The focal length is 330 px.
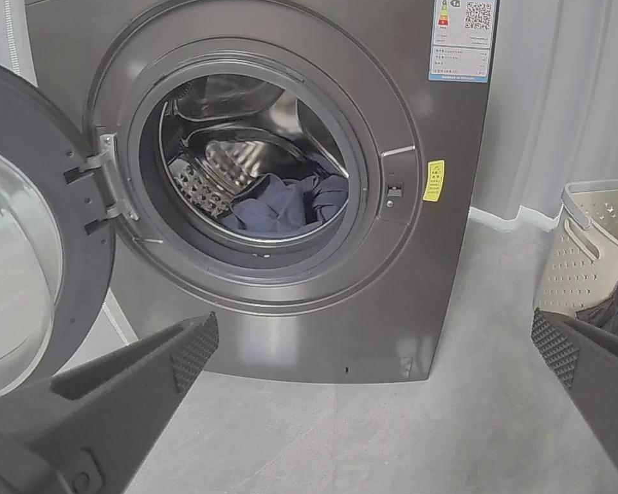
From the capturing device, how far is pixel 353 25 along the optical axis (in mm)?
275

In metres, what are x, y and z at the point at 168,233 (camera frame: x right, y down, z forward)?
(-0.208, -0.014, 0.495)

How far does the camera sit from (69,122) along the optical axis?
14.38 inches

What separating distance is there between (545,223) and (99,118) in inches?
49.97

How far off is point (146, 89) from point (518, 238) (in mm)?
1106

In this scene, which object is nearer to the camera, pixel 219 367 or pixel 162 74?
pixel 162 74

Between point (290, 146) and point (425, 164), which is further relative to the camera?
point (290, 146)

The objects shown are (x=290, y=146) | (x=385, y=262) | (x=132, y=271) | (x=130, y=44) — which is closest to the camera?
(x=130, y=44)

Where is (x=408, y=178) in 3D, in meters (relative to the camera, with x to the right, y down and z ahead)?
(0.118, -0.079, 0.382)

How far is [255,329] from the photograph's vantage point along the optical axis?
0.598m

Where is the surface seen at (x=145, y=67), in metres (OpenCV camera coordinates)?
(-0.202, -0.198, 0.343)

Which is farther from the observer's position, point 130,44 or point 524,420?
point 524,420

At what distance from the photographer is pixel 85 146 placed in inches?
15.48

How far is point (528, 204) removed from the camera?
1043 millimetres

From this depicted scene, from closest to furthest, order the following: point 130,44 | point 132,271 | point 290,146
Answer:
1. point 130,44
2. point 132,271
3. point 290,146

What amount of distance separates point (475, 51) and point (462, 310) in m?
0.691

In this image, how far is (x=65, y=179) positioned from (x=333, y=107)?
0.346 metres

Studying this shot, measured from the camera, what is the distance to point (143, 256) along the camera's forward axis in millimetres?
533

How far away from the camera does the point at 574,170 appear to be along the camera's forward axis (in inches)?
37.34

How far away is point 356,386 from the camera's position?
697 millimetres

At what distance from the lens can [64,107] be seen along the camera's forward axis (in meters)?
0.384

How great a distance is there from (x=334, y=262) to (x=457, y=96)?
27.7 cm

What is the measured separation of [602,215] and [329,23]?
0.771 m
